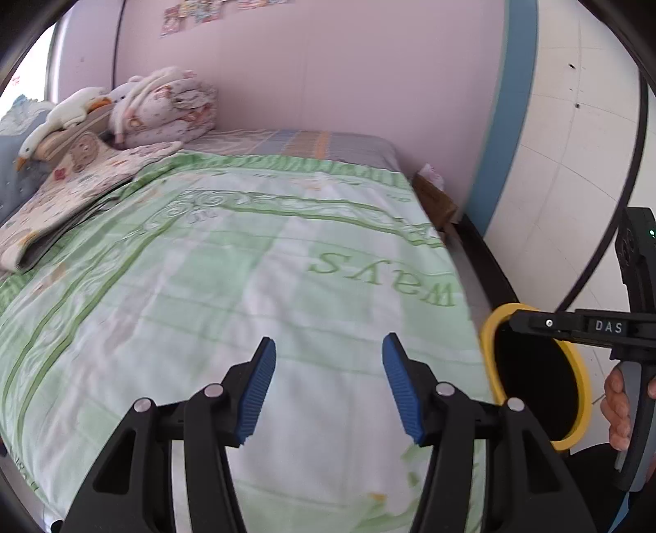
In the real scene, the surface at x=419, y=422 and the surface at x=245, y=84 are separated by 1.84 m, point to point.
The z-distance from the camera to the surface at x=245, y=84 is 1.21 m.
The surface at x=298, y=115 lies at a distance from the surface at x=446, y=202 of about 1.05 m.
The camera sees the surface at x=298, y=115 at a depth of 1.35 m.
